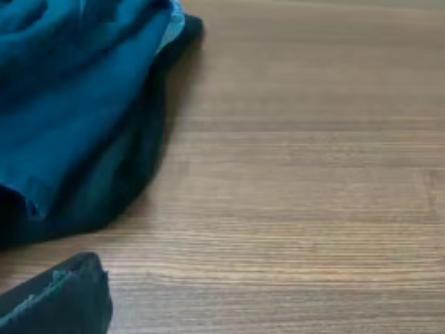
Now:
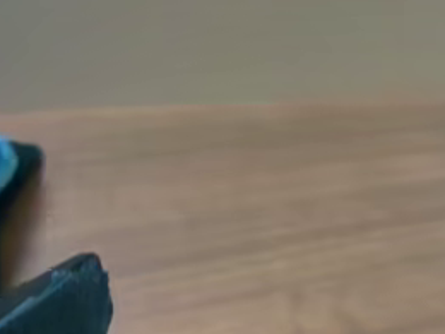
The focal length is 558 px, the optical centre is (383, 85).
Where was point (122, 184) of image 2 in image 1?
[272, 59]
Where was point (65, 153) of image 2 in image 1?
[221, 29]
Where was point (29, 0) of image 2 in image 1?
out of view
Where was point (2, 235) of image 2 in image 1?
[168, 83]
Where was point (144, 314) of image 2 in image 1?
[287, 163]
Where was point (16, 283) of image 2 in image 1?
[177, 121]
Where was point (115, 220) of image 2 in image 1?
[265, 86]
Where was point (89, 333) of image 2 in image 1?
on the gripper
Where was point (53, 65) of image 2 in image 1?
out of view
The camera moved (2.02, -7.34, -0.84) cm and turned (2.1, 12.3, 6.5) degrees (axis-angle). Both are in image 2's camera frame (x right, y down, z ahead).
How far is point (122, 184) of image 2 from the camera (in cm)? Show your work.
Same point in image 1: (272, 59)
Lens distortion: small
Without the rotation = (272, 59) rotated by (-2.1, -12.3, -6.5) degrees = (139, 99)
Shift in y = 99 - 184 = -85 px
Pixels from centre = 99 - 85 = 14 px
Depth = (focal length * move down - pixels from centre * move ahead) / shift = (558 * (-7.34) - 14 * (-0.84)) / (-85) = (-4095.72 - (-11.76)) / (-85) = -4083.96 / (-85) = 48.0 cm
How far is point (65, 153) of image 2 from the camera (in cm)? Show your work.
Same point in image 1: (221, 29)
Lens distortion: small
Without the rotation = (221, 29) rotated by (-2.1, -12.3, -6.5) degrees = (76, 73)
Shift in y = 73 - 153 = -80 px
Pixels from centre = 73 - 85 = -12 px
Depth = (focal length * move down - pixels from centre * move ahead) / shift = (558 * (-7.34) - (-12) * (-0.84)) / (-80) = (-4095.72 - 10.08) / (-80) = -4105.8 / (-80) = 51.3 cm
